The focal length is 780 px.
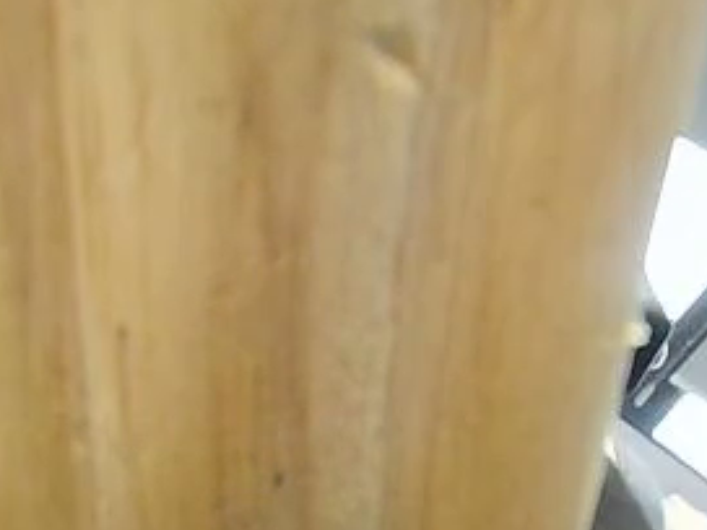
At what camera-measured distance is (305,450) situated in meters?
0.051

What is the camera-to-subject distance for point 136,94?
0.045m

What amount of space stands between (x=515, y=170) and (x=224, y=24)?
0.019 m

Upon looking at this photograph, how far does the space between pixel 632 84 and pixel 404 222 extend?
0.015 meters

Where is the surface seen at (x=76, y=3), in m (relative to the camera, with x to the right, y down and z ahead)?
(-0.015, -0.014, 0.044)

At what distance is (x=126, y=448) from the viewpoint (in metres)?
0.050

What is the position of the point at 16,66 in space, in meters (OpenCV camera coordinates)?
(-0.019, -0.011, 0.045)

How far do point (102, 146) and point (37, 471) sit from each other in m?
0.023

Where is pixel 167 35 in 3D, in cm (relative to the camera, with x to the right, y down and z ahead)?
(-1.0, -1.3, 4.4)

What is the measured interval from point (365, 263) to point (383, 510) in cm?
1.7

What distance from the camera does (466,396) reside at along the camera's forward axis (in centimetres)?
5.2

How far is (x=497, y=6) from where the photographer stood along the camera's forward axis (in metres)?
0.046

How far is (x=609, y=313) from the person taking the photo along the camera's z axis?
53mm

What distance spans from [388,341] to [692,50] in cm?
2.6

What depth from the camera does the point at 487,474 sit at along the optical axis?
54mm

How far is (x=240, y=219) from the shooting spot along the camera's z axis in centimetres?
4.7

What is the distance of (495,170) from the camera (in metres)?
0.048
